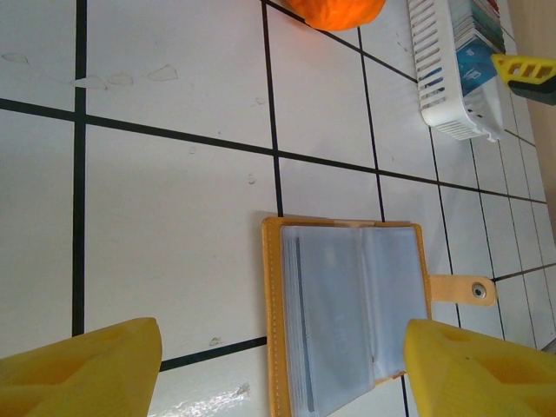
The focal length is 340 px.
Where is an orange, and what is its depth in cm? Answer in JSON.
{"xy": [327, 15], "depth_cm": 20.2}
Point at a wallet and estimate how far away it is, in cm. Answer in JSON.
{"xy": [348, 281], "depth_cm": 20.2}
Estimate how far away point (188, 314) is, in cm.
14.9
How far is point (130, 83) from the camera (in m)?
0.149
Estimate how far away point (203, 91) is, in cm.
17.3
